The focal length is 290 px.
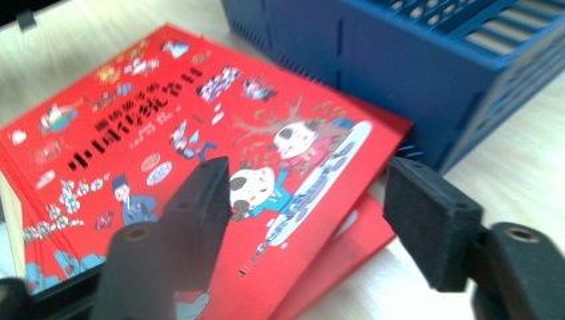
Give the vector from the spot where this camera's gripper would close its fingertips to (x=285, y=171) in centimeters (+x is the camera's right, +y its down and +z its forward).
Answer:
(-0.7, 0.0, 4.5)

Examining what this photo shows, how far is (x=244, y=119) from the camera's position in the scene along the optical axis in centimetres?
18.5

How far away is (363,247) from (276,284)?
1.78 inches

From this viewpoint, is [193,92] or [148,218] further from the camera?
[193,92]

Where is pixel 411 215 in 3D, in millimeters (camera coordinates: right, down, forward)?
(38, 16, 84)

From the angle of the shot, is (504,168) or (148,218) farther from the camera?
(504,168)

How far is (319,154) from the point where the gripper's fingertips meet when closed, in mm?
51

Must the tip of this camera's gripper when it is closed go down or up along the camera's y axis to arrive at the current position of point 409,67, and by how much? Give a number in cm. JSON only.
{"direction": "up", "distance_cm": 5.2}

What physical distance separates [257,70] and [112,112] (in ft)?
0.36

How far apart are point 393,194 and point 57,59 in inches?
15.47

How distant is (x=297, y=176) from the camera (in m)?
0.15

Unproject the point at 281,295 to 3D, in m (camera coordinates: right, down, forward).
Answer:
(0.000, 0.058, 0.123)

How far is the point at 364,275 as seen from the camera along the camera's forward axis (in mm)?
158

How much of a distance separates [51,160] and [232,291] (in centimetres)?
15.7

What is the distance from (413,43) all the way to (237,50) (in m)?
0.20

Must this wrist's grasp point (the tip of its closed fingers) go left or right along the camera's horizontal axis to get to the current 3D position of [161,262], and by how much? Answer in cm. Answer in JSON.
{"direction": "left", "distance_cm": 3.3}

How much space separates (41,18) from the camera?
0.39 metres

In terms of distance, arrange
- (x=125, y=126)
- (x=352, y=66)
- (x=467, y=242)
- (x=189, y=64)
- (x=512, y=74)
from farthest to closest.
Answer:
1. (x=189, y=64)
2. (x=125, y=126)
3. (x=352, y=66)
4. (x=512, y=74)
5. (x=467, y=242)

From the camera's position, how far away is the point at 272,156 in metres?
0.16

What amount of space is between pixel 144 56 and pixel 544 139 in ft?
1.00

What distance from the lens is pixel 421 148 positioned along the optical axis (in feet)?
0.56

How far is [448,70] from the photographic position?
0.13 m

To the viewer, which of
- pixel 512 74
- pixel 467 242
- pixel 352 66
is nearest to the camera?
pixel 467 242

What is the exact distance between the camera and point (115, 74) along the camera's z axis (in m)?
0.24

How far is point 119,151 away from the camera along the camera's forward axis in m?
0.19

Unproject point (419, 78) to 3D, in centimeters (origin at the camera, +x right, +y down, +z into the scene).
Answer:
(6.8, -4.0, 14.3)

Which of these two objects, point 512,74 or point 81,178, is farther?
point 81,178
